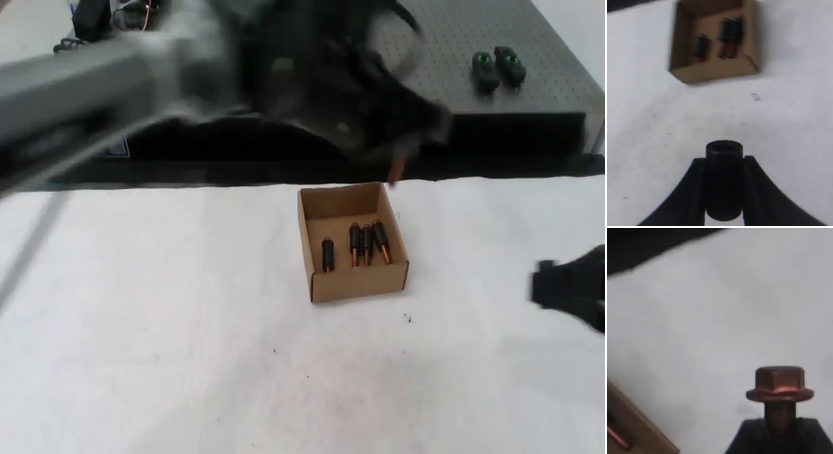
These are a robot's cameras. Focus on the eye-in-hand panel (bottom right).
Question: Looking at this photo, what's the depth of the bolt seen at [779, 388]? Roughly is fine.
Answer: The picture puts the bolt seen at [779, 388] at a depth of 0.10 m.

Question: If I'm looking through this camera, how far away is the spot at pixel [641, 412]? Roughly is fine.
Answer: The distance from the camera to the spot at pixel [641, 412] is 0.36 m.

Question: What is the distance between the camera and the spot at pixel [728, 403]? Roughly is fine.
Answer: The spot at pixel [728, 403] is at a depth of 0.42 m.

